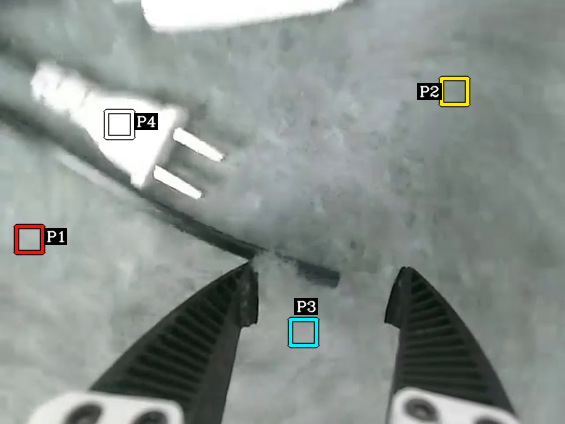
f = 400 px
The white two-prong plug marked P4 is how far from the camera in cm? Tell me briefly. Around 11.9 centimetres.
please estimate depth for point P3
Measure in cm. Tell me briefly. Its depth is about 14.6 centimetres.
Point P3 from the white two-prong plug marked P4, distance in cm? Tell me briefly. Somewhere around 9.4 centimetres.
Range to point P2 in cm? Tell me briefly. Estimated at 13.1 centimetres.
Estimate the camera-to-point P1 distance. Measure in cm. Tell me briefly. Maybe 13.0 centimetres.
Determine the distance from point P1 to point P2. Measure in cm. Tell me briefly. Around 14.5 centimetres, point to point.
